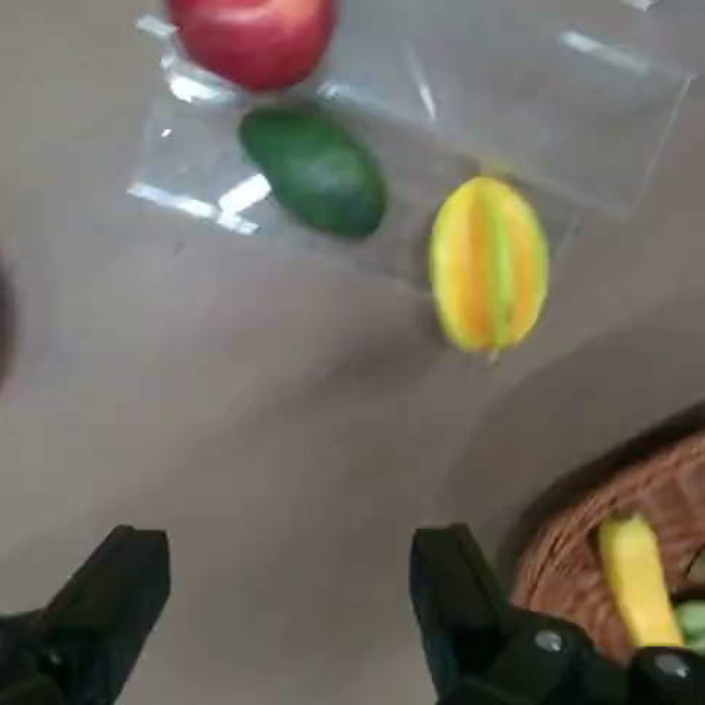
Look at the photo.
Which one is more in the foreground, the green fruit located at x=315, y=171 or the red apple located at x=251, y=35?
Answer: the red apple
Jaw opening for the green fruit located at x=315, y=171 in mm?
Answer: approx. 56 millimeters
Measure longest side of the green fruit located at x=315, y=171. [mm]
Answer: approx. 100 millimeters
